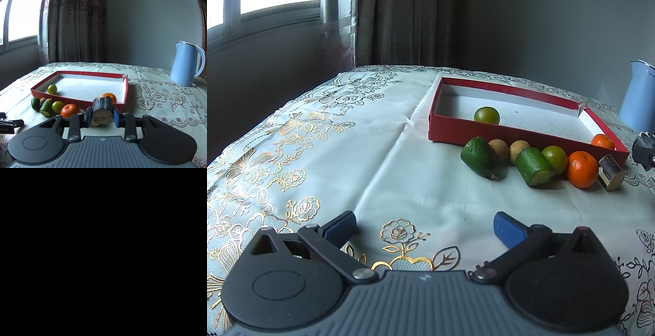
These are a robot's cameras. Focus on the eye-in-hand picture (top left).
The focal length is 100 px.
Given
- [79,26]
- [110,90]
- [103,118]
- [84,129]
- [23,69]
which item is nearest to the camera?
[103,118]

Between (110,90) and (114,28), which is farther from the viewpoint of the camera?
(114,28)

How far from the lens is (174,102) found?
10.22 inches

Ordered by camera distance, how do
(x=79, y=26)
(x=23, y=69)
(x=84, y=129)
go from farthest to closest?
(x=79, y=26)
(x=23, y=69)
(x=84, y=129)

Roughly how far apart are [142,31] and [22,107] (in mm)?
1238

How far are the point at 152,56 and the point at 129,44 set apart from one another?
12.63 inches

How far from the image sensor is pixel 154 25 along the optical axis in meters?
0.817

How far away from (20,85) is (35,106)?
284mm

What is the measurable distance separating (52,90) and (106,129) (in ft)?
0.697

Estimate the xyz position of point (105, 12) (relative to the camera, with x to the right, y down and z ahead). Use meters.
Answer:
(0.043, -1.026, 1.067)

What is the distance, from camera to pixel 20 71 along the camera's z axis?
0.672m

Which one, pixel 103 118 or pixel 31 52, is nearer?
pixel 103 118

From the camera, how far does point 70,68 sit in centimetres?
54.8

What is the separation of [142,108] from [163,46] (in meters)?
0.957

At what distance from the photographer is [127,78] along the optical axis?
34.4cm

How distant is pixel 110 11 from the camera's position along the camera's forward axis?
3.403 feet

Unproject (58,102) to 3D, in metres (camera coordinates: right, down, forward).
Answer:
(-0.111, 0.042, 0.223)

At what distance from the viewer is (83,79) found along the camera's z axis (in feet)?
1.327

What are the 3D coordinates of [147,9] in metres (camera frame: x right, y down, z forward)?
(0.528, -0.893, 0.774)

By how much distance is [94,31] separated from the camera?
1.083 m

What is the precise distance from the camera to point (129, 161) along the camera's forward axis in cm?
3.7

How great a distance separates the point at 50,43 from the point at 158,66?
1.141 meters

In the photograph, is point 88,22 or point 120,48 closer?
point 88,22
